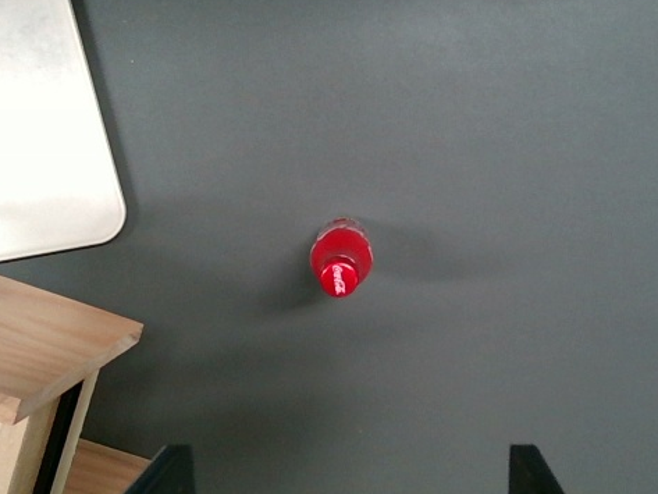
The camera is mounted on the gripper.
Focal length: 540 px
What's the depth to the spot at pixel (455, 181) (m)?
~0.552 meters
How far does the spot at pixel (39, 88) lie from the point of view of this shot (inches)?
~21.9 inches
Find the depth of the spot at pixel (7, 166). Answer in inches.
~22.4 inches
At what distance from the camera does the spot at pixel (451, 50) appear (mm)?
~532 millimeters
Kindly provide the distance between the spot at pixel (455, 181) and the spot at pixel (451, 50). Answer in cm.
~12.9 centimeters
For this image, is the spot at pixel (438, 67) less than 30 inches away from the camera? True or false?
true
